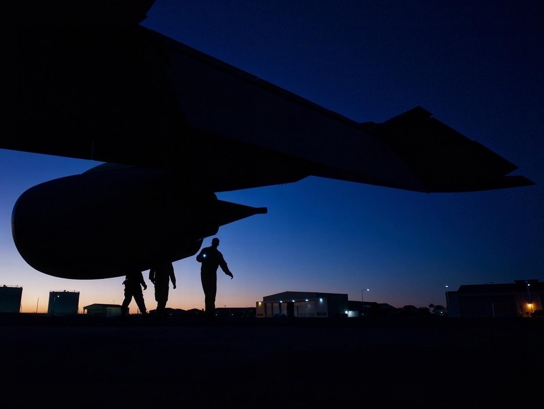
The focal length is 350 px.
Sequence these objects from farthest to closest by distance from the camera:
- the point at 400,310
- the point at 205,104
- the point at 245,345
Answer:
the point at 400,310 > the point at 205,104 > the point at 245,345

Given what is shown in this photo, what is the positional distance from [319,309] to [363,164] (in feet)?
111

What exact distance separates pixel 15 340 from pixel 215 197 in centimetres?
244

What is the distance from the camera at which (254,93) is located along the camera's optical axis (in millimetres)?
3346

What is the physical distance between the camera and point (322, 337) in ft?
9.31

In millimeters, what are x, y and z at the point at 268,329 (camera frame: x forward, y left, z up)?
(4047, 41, -1430)

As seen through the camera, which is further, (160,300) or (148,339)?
(160,300)

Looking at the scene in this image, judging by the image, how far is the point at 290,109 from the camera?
3535mm

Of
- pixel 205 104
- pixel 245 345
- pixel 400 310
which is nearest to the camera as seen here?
pixel 245 345

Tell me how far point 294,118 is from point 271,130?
40cm

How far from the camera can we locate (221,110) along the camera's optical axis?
9.45ft

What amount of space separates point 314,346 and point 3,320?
8.70 m

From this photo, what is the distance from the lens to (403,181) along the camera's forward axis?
3.86 metres

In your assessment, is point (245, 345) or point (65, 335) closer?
point (245, 345)

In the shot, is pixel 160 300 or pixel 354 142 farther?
pixel 160 300

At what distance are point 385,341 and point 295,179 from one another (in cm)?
232

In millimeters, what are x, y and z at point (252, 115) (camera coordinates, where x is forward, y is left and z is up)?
(3133, 176, 788)

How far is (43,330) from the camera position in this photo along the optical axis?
413 cm

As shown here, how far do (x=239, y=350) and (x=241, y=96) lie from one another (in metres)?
2.16

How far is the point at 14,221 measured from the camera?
160 inches

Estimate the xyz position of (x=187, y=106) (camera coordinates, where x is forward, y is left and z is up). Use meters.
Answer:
(2.64, 0.63, 0.73)

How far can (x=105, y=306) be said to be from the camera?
167ft

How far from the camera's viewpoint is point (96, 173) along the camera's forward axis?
15.1 feet
